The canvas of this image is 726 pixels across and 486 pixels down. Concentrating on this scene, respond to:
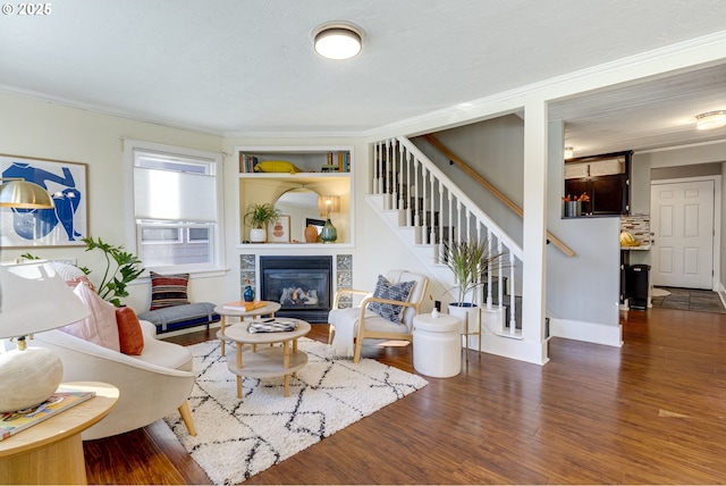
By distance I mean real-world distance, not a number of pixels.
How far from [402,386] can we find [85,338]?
209 centimetres

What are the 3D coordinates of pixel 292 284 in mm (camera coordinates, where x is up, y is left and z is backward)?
(-573, 980, -4766)

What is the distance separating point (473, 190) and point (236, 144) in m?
3.42

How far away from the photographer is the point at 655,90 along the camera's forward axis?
10.7 ft

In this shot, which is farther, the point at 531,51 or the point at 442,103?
the point at 442,103

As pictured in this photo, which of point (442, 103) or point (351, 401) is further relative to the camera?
point (442, 103)

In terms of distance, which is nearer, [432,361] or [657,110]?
[432,361]

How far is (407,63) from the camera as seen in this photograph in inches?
106

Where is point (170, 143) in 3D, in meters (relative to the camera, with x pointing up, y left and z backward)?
(1.22, 2.36, -4.23)

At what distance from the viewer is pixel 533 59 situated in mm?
2668

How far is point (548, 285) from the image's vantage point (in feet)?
14.1

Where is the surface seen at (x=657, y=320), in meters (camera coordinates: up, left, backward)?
(-1.06, -4.00, -4.68)

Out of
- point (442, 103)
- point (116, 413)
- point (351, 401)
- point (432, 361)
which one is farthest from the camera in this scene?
point (442, 103)

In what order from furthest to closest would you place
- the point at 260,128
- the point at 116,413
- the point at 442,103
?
the point at 260,128, the point at 442,103, the point at 116,413

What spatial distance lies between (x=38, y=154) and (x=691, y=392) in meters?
5.97

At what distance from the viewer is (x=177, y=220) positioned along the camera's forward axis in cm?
430

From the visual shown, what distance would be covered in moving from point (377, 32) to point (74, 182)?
337 cm

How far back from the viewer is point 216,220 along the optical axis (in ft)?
15.1

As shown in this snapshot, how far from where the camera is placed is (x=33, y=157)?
327 cm

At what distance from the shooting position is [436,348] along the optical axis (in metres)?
2.88

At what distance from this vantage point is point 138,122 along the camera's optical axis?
3971 mm

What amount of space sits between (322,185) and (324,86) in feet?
6.89

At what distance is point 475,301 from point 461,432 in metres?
1.64
